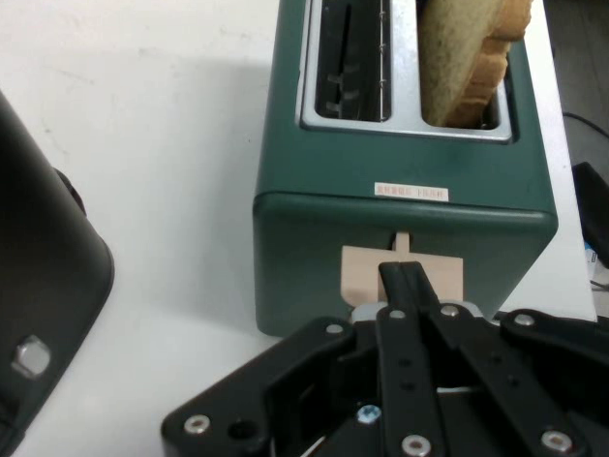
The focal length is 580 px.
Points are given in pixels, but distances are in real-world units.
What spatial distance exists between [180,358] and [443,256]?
184 mm

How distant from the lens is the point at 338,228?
0.789 ft

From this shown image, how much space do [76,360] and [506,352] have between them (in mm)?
297

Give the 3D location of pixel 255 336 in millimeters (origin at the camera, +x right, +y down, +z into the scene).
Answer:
(-31, 68, 367)

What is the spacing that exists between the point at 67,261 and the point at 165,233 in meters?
0.093

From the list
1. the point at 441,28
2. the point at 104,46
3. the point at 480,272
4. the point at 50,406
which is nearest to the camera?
the point at 480,272

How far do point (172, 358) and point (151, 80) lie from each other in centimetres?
23.7

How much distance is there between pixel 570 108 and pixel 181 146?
111.6cm

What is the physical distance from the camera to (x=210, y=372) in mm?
354

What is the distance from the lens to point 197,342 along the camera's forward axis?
364 millimetres

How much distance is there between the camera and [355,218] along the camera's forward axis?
0.235 m

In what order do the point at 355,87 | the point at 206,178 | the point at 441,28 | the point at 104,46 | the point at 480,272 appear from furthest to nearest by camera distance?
the point at 104,46, the point at 206,178, the point at 355,87, the point at 441,28, the point at 480,272

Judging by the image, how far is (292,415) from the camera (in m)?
0.130

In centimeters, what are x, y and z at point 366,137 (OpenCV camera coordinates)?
(2.6, -3.8, 24.8)

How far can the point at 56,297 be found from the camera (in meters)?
0.316

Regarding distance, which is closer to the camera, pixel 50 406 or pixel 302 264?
pixel 302 264

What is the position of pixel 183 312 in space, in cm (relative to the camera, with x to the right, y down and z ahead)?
(-7.7, 5.3, 37.4)

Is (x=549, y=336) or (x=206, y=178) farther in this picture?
(x=206, y=178)

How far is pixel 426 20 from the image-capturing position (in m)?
0.339

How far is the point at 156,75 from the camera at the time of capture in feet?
1.581

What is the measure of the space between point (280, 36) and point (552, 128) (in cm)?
27.3

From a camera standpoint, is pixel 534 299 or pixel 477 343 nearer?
pixel 477 343

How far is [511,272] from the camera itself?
263 millimetres
